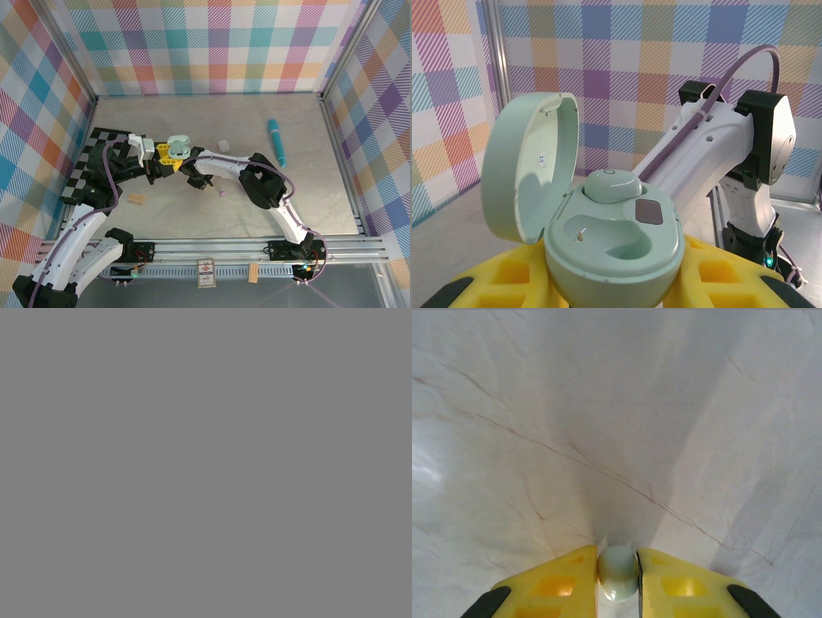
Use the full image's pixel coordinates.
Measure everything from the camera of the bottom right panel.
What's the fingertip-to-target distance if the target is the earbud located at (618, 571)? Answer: about 10 millimeters
